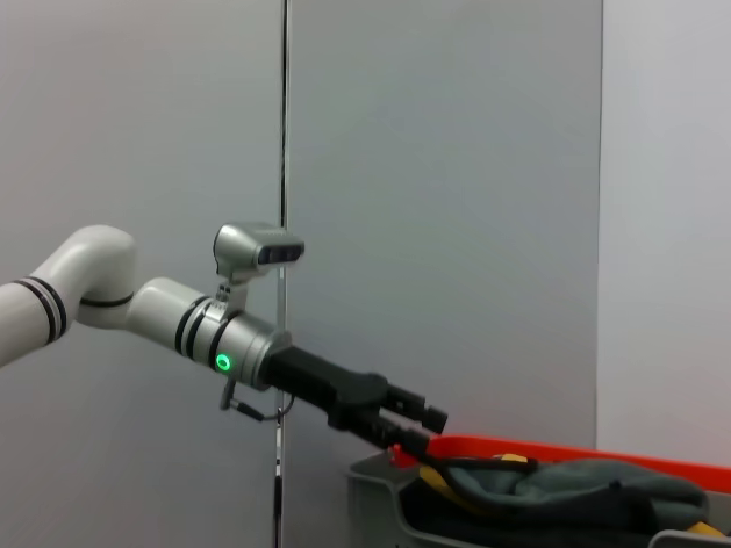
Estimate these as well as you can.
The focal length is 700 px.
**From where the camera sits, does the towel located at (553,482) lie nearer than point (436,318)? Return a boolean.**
True

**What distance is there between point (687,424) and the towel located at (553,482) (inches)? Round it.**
Looks like 11 inches.

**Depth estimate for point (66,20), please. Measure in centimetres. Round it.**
That's 75 centimetres.

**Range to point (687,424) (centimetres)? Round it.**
Depth: 75 centimetres.

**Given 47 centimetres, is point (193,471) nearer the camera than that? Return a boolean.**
False

